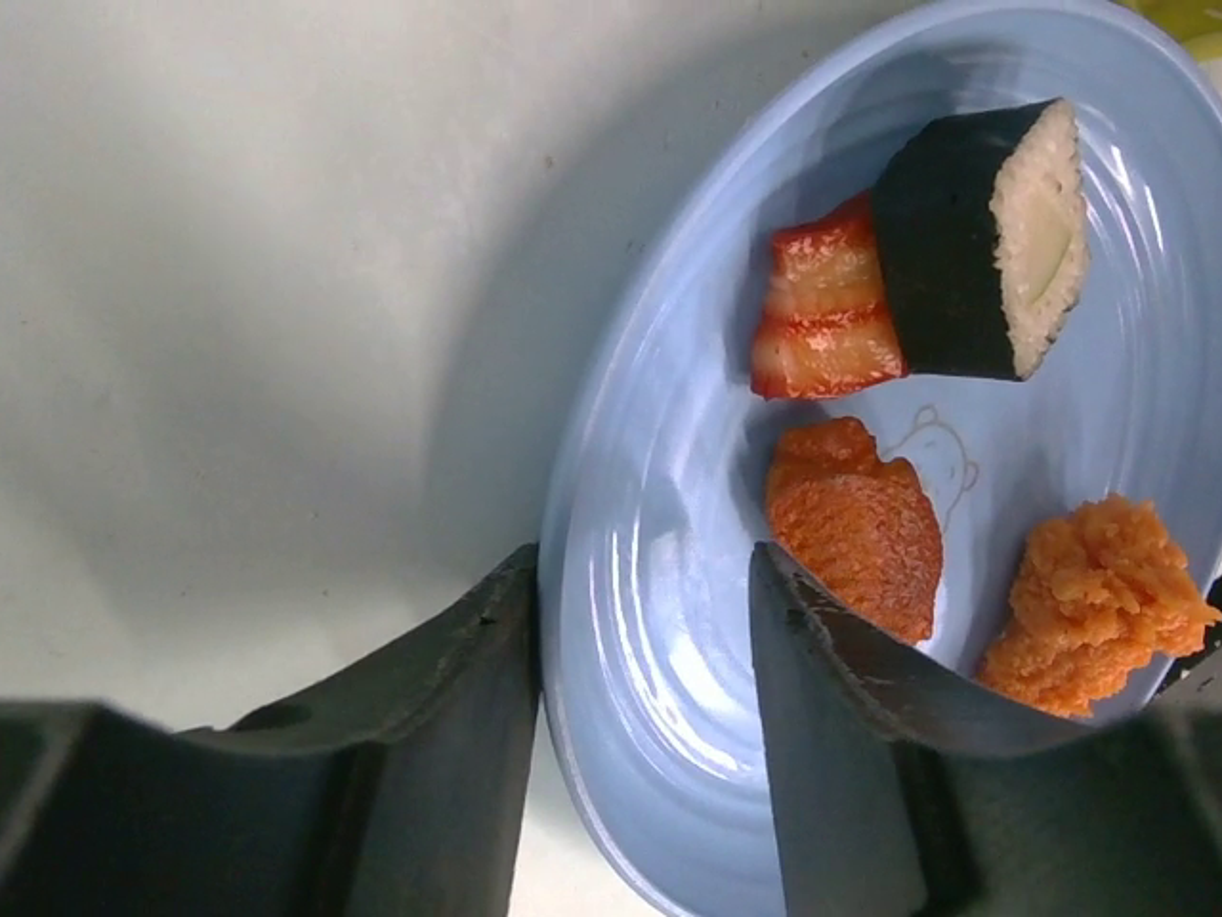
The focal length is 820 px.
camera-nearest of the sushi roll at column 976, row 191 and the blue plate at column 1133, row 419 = sushi roll
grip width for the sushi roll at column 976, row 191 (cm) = 3.7
